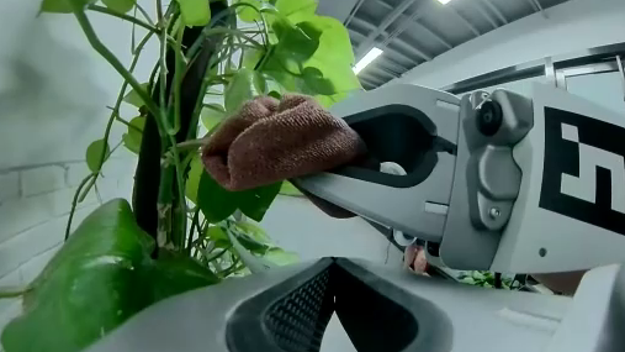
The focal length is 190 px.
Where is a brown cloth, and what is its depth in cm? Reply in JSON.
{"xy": [273, 142], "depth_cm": 9.9}
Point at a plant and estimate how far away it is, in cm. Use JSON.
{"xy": [233, 36], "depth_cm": 25.6}
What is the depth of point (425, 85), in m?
2.87
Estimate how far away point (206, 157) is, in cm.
10.1
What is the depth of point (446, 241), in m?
0.10
